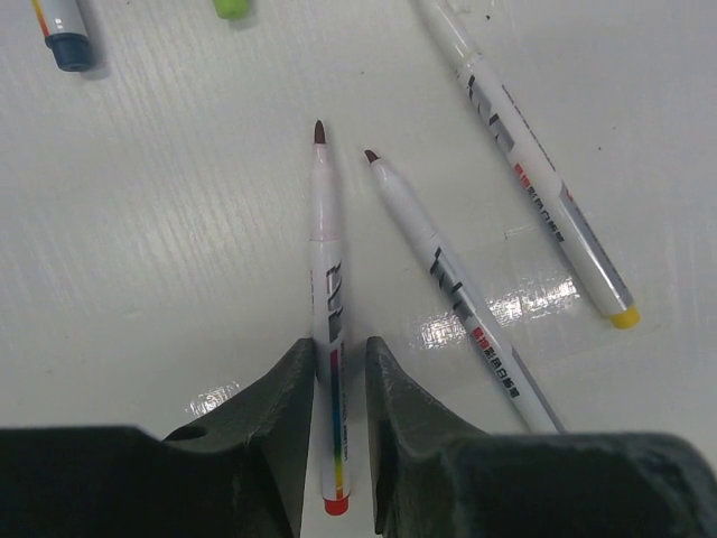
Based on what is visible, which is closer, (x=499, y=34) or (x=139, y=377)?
(x=499, y=34)

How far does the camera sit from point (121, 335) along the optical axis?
0.15 m

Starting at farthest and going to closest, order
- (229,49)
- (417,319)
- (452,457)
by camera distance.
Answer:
(417,319) > (229,49) > (452,457)

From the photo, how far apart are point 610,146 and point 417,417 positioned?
0.11 m

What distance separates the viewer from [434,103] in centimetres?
13.2

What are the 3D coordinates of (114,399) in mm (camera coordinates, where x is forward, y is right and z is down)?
(151, -87, 44)

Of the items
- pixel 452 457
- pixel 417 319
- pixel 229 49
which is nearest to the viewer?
pixel 452 457

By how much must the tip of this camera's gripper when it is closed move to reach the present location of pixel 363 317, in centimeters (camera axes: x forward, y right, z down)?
(-0.1, 0.8, -1.0)

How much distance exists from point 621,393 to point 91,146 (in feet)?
0.65

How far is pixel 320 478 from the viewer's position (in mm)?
158

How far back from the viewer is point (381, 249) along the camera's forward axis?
14.2cm

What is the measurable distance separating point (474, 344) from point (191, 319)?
0.10m

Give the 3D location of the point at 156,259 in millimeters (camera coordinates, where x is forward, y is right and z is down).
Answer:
(141, -67, -4)

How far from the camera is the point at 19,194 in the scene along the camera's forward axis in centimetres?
13.5

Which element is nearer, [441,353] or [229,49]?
[229,49]

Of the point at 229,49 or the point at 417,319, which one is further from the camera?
the point at 417,319

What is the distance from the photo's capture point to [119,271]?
0.14 m

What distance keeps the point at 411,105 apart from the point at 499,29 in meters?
0.03

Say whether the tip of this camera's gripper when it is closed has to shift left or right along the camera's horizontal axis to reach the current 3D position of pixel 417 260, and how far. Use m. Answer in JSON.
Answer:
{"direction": "right", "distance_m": 0.026}

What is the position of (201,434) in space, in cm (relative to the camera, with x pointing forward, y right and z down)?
(7.1, -2.7, 2.7)

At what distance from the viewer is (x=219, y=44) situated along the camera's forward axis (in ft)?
0.41

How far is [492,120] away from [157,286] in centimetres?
11.8

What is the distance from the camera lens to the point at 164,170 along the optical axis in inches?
5.29

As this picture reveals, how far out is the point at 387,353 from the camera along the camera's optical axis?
0.414ft

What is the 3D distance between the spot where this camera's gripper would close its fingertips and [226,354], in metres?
0.04

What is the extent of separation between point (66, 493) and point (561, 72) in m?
0.15

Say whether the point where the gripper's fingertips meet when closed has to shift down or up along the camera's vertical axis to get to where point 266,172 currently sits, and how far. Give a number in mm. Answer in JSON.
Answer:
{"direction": "up", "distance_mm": 56}
